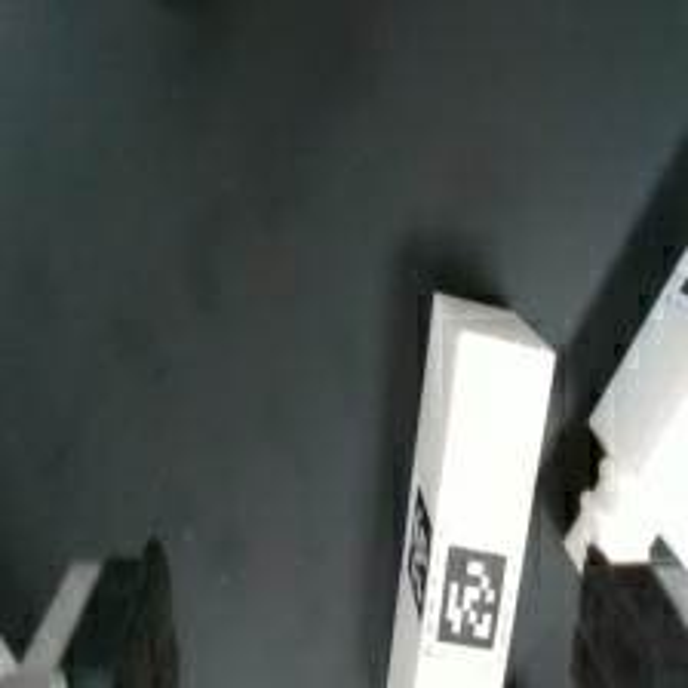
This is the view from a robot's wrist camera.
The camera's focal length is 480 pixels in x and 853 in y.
### is the leg located at <477, 492> further away than 100 mm from cam
Yes

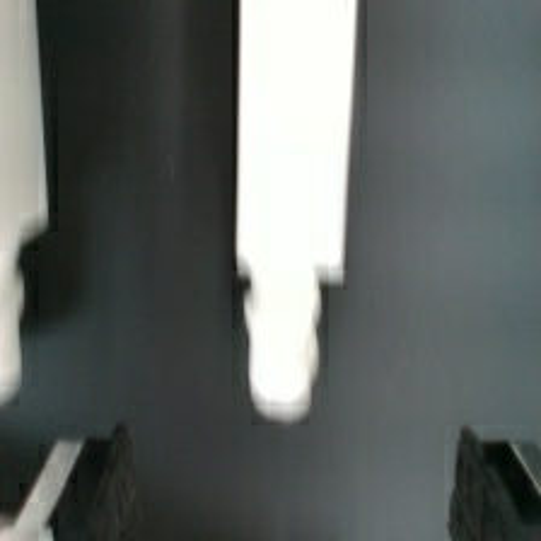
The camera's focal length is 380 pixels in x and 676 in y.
### is point <520, 414> further away than 200 mm from cam
No

